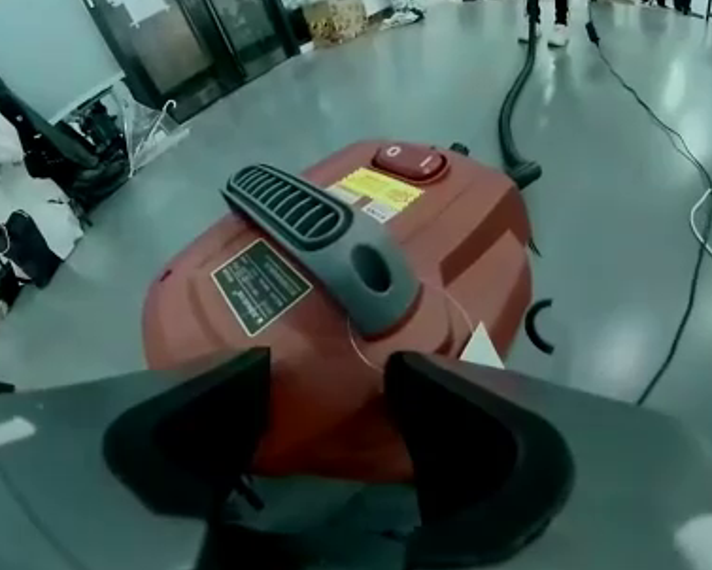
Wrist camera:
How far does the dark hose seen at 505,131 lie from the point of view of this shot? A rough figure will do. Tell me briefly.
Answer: Seen from the camera, the dark hose seen at 505,131 lies at a depth of 77cm.
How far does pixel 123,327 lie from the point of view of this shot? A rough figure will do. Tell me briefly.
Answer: Seen from the camera, pixel 123,327 lies at a depth of 83cm.
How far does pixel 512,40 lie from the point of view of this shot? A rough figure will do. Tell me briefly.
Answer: Seen from the camera, pixel 512,40 lies at a depth of 131cm.
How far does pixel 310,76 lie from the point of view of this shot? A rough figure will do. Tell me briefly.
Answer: Seen from the camera, pixel 310,76 lies at a depth of 177cm.
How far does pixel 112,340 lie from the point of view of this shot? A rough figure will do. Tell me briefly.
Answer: Seen from the camera, pixel 112,340 lies at a depth of 81cm.
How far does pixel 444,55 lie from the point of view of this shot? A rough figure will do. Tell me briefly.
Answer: Seen from the camera, pixel 444,55 lies at a depth of 138cm.
